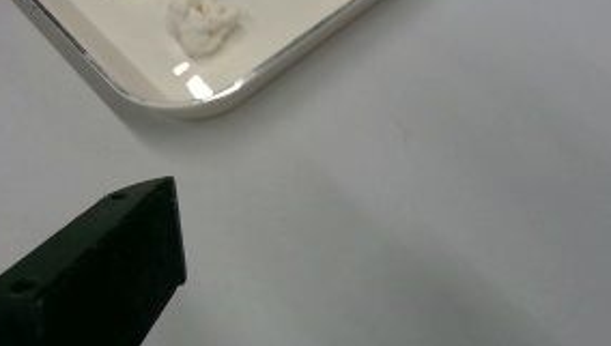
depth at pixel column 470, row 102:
7 in
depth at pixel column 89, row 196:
6 in
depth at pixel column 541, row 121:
6 in
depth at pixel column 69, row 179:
7 in
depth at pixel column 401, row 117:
7 in
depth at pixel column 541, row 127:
6 in
